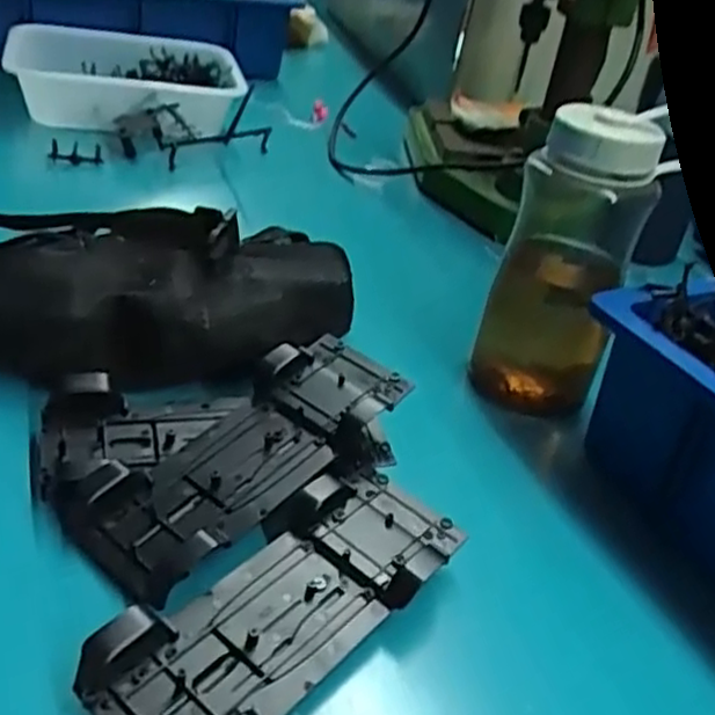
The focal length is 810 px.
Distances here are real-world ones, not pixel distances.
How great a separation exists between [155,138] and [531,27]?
432 mm

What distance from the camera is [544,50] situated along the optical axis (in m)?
0.914

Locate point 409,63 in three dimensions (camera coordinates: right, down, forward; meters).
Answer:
(0.064, -0.359, 0.984)

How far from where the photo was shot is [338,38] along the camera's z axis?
1.425m

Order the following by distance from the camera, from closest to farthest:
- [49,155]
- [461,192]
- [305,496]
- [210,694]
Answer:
[210,694], [305,496], [49,155], [461,192]

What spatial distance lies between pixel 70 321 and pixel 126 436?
0.082m

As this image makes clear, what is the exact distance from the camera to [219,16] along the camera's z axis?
103.8 cm

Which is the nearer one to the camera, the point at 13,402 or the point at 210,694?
the point at 210,694

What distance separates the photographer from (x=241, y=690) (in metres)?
0.345

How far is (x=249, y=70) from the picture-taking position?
118.4 centimetres

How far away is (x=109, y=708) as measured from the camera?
0.326 metres

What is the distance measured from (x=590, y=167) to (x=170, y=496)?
12.25 inches

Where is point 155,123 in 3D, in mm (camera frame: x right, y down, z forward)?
(-212, -247, 850)

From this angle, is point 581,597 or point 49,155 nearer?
point 581,597

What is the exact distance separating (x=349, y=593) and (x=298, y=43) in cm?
110.2

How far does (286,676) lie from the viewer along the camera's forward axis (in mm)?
353

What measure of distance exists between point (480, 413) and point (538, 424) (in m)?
0.042

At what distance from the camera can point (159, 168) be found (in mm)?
849

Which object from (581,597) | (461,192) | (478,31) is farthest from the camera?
(478,31)

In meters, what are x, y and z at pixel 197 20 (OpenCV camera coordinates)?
(-0.203, -0.428, 1.026)

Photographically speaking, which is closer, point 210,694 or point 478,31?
point 210,694

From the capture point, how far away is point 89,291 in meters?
0.505

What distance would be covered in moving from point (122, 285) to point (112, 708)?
0.865 ft
